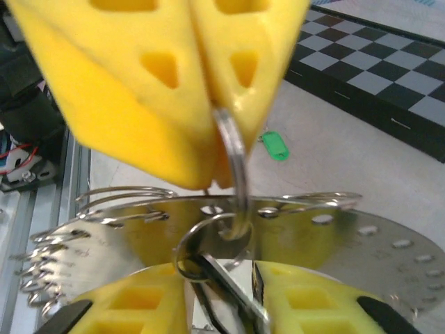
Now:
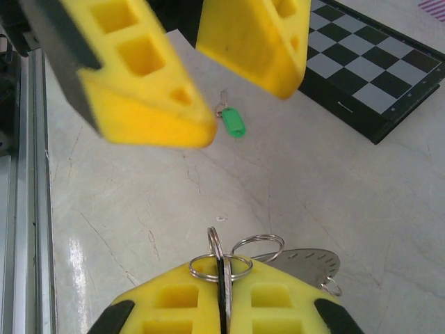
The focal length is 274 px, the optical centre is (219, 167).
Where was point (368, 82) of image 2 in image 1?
[425, 95]
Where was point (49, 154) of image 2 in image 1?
[91, 182]
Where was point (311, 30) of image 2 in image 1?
[351, 50]
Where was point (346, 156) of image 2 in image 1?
[408, 177]
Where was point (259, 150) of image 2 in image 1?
[305, 173]
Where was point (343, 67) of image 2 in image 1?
[393, 82]
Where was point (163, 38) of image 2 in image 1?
moved
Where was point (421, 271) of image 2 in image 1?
out of view
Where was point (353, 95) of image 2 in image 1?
[409, 109]
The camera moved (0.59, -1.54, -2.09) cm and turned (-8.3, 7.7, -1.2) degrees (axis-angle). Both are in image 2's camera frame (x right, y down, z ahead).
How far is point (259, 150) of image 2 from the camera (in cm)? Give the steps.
Match in image 1: (305, 173)
Lens distortion: small
With the camera's turn undone = (305, 173) rotated by (8.3, -7.7, 1.2) degrees = (267, 135)
Disparity in y = 135 - 150 = -15 px
Pixels from centre = 135 - 167 = -32 px
Depth = (focal length * move down - pixels from centre * move ahead) / disparity = (274 * (-1.54) - (-32) * (-2.09)) / (-15) = (-421.96 - 66.88) / (-15) = -488.84 / (-15) = 32.6 cm
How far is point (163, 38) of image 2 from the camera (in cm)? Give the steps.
Match in image 1: it moved, so can't triangulate
Estimated depth ~ 7.6 cm
